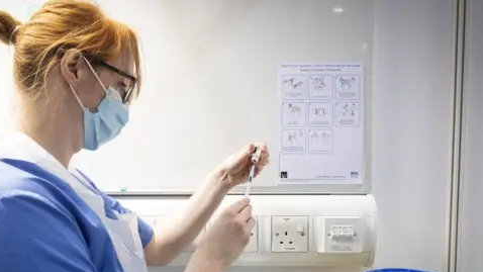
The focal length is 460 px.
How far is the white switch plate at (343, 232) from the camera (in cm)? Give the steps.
Edges: (316, 234), (364, 234)
Physical span ~ 12.4 cm
Apparent span = 364 - 316 = 48 px
Depth = focal length * physical span / apparent span = 460 * 12.4 / 48 = 118.8 cm
